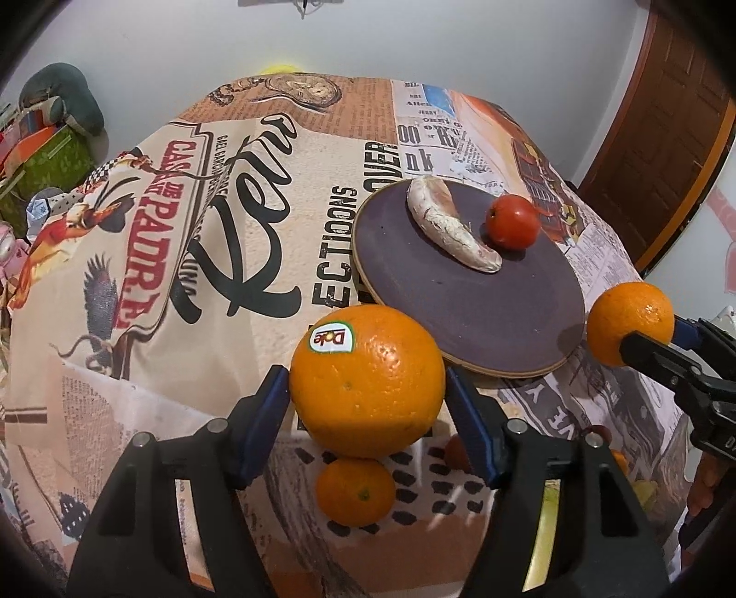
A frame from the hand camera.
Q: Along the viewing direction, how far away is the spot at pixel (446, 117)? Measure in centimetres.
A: 38.4 cm
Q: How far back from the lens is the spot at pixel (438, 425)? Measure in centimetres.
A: 13.6 cm
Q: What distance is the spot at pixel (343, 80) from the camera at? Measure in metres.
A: 0.412 m
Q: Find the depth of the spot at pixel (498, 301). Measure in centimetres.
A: 19.1 cm
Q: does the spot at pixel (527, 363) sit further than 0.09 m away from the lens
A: yes
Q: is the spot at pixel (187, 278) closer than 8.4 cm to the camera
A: no
